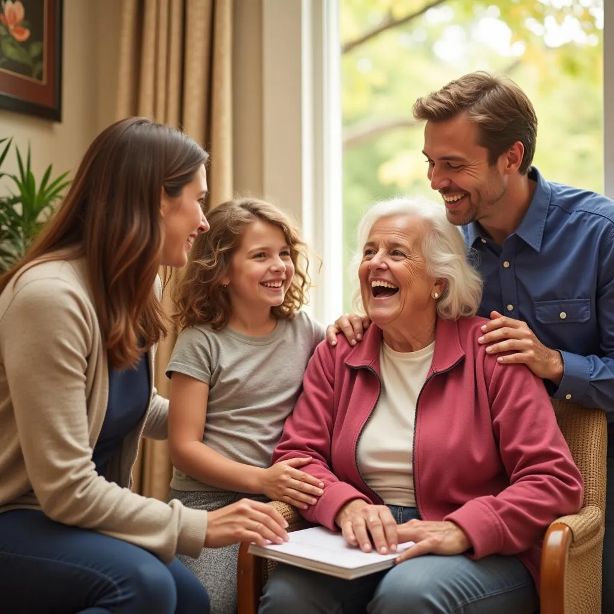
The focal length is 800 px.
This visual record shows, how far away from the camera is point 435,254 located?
2082 millimetres

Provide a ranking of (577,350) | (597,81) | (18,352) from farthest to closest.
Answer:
(597,81)
(577,350)
(18,352)

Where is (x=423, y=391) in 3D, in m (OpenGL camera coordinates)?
(0.29, -0.21, -1.98)

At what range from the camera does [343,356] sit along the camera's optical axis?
214cm

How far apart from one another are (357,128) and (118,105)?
3.12 ft

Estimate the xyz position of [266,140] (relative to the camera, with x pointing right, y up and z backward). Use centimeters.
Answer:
(-15, 63, -303)

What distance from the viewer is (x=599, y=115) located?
2.74 metres

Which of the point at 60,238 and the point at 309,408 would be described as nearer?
the point at 60,238

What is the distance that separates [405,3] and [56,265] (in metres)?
2.04

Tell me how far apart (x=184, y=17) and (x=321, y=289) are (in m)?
1.17

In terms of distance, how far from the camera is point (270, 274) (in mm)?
2199

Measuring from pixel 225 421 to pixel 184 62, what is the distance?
5.18 ft

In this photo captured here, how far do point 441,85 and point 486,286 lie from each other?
45.9 inches

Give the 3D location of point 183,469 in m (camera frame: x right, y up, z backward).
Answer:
(-0.32, -0.42, -2.08)

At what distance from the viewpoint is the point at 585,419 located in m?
2.01

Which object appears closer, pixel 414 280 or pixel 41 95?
pixel 414 280

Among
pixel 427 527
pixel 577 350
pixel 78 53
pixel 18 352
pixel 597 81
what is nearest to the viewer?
pixel 18 352

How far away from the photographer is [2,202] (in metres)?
2.66

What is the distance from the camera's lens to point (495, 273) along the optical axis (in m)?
2.18

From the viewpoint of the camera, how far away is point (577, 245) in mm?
2082

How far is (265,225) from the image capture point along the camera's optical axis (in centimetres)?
224

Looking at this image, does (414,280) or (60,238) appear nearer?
(60,238)

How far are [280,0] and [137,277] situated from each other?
175 centimetres
